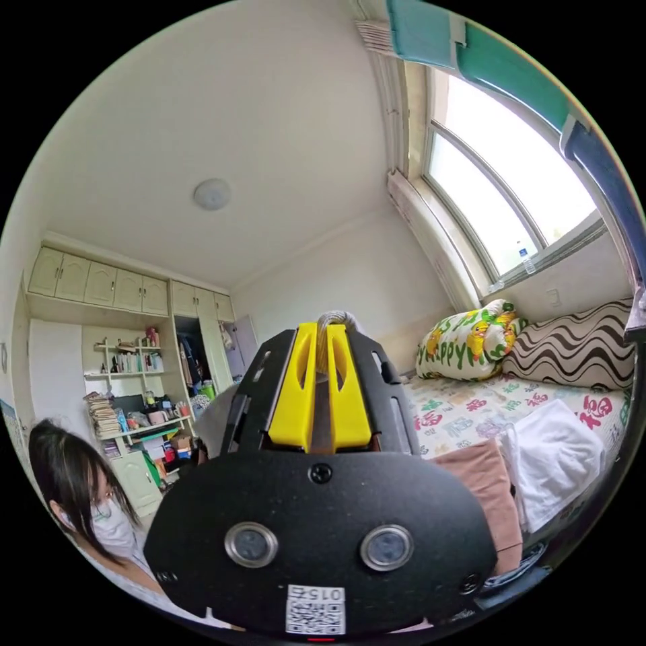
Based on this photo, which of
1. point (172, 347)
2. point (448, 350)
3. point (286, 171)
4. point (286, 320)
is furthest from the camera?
point (286, 320)

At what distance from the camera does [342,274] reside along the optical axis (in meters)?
2.93

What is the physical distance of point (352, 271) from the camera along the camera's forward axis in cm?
288.0

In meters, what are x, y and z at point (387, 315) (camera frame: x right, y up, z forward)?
(0.947, 0.175, 2.656)

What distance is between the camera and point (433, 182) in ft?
5.51

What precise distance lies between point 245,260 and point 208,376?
2.01m

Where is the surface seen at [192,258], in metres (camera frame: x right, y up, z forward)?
(-1.992, 1.056, 2.431)

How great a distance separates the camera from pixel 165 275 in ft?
7.72

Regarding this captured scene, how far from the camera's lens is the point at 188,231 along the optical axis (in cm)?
195.0

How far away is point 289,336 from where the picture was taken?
0.10 m

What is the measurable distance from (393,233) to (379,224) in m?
0.29

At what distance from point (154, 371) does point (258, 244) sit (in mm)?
2537

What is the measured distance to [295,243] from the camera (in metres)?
3.04

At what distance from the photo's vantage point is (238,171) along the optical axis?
149.5cm

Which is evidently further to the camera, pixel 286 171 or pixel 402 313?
pixel 402 313

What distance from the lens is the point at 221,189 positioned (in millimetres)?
1609

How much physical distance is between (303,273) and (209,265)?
1.61 metres

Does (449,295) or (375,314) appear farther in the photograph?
(375,314)

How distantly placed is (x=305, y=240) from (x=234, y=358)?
252.2cm

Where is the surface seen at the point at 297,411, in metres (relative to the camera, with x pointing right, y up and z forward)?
(-0.009, -0.032, 0.067)

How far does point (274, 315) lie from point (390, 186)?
2748 mm

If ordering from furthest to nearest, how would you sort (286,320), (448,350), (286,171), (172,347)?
1. (286,320)
2. (172,347)
3. (286,171)
4. (448,350)

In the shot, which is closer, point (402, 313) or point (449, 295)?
point (449, 295)
